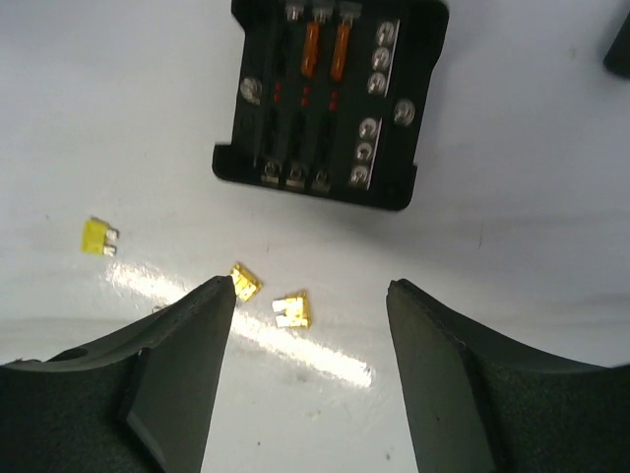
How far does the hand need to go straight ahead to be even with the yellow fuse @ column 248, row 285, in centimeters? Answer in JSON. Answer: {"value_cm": 3.4}
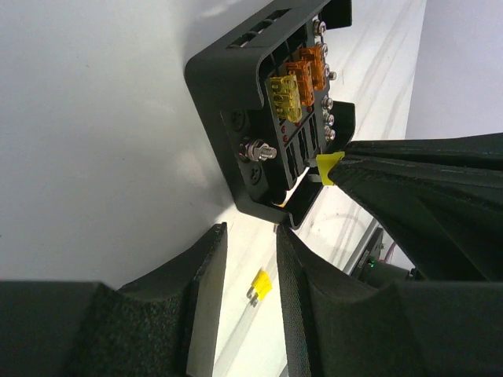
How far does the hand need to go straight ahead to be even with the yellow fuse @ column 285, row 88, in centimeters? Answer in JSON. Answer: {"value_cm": 2.3}
